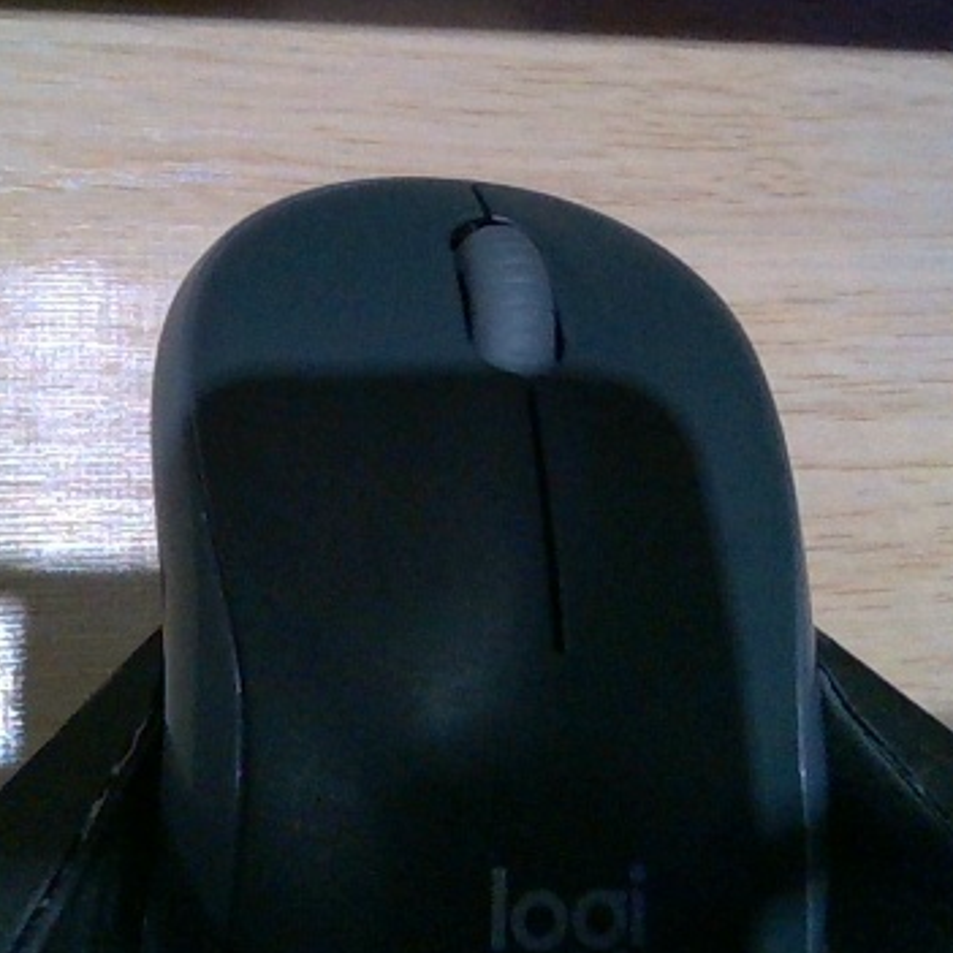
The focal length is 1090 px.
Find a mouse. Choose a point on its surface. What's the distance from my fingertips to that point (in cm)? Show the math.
Where the fingertips would meet: at (471, 666), depth ~ 10.0 cm
Mouse: at (498, 764), depth ~ 7.6 cm
Ahead = object depth - fingertip depth = 7.6 - 10.0 = -2.4 cm
Right of the fingertips ~ 0.0 cm
Down from the fingertips ~ 0.2 cm
Total distance = sqrt(ahead**2 + right**2 + down**2) = sqrt((-2.4)**2 + 0.0**2 + 0.2**2) = 2.4 cm
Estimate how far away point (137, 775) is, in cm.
8.1
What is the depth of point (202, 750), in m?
0.077
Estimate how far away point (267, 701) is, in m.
0.077
